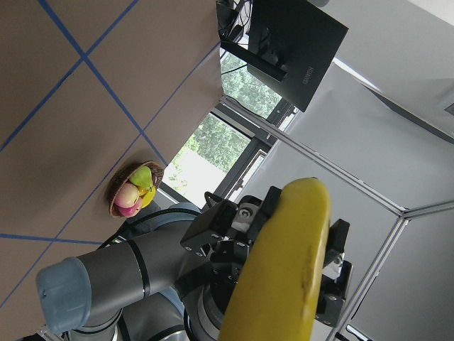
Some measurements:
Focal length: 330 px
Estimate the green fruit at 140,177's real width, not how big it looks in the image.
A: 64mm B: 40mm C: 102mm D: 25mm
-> A
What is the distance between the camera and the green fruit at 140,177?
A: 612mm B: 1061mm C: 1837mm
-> B
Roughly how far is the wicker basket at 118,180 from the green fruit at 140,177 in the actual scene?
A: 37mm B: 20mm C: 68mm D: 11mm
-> C
